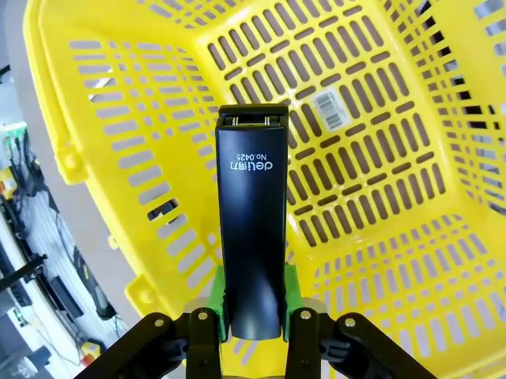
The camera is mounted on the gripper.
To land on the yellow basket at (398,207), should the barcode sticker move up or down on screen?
down
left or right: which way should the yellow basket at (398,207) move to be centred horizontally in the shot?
left
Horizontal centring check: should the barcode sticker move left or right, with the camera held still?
left
